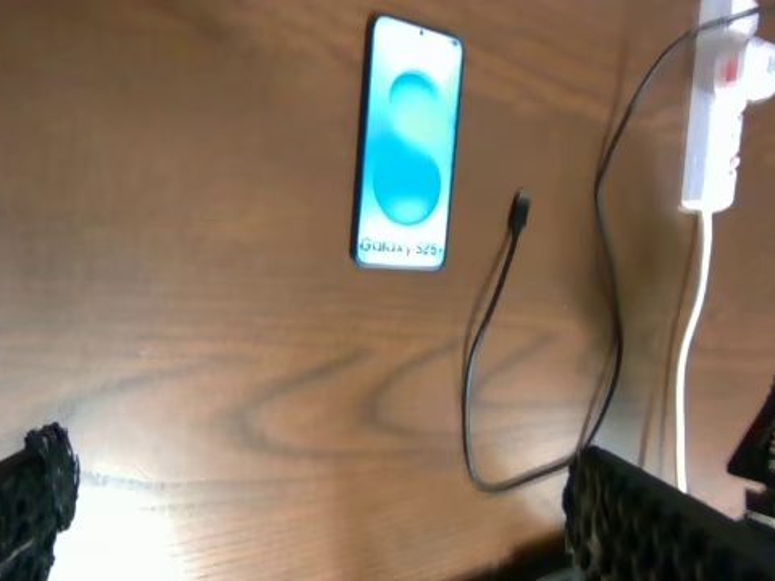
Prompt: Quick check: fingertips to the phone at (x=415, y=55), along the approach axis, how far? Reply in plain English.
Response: Approximately 30 cm.

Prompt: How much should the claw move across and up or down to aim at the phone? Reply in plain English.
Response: 6 cm to the right and 6 cm up to line up with the phone.

